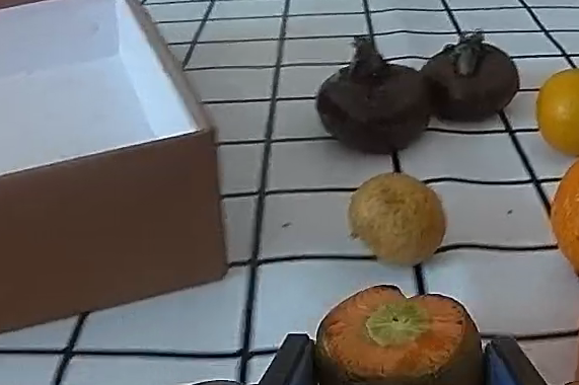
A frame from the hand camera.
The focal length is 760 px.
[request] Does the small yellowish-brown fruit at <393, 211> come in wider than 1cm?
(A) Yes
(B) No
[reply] (A) Yes
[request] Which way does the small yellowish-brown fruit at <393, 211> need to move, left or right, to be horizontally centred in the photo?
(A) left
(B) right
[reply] (A) left
